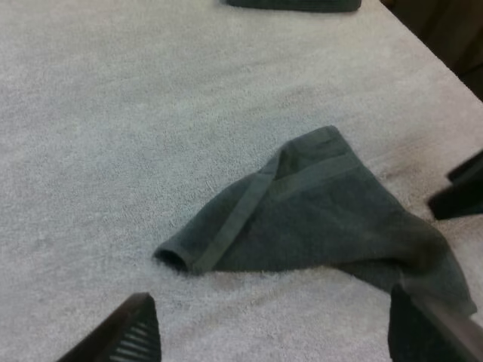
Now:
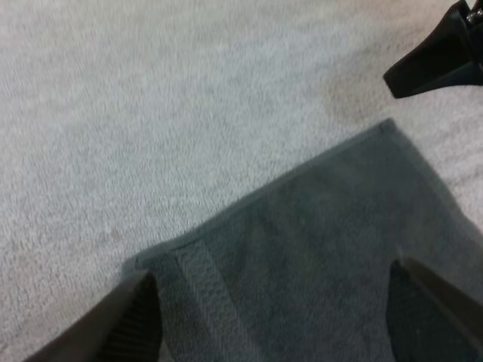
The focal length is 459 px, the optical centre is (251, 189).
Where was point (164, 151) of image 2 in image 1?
[92, 179]
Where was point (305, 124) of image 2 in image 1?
[209, 159]
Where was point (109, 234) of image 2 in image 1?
[42, 241]
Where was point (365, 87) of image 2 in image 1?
[258, 132]
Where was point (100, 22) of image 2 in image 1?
[45, 89]
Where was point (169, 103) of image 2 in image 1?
[98, 145]
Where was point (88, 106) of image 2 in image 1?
[31, 148]
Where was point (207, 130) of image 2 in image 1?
[128, 163]
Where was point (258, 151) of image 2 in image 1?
[171, 178]
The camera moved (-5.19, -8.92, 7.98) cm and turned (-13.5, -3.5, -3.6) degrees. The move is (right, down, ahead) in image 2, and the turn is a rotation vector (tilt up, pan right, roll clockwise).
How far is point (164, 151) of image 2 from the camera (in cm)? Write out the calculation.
Same point in image 1: (92, 179)
Lens distortion: small
Corrected for the turn = (92, 179) rotated by (13.5, 3.5, 3.6) degrees = (122, 60)
Parallax in y = 60 - 151 = -91 px
Pixels from centre = 60 - 189 = -129 px
Depth = (focal length · move down - pixels from centre · move ahead) / parallax = (459 · (-8.92) - (-129) · 7.98) / (-91) = (-4094.28 - (-1029.42)) / (-91) = -3064.86 / (-91) = 33.7 cm
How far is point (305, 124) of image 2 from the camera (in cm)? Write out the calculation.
Same point in image 1: (209, 159)
Lens distortion: small
Corrected for the turn = (209, 159) rotated by (13.5, 3.5, 3.6) degrees = (242, 45)
Parallax in y = 45 - 124 = -79 px
Pixels from centre = 45 - 189 = -144 px
Depth = (focal length · move down - pixels from centre · move ahead) / parallax = (459 · (-8.92) - (-144) · 7.98) / (-79) = (-4094.28 - (-1149.12)) / (-79) = -2945.16 / (-79) = 37.3 cm
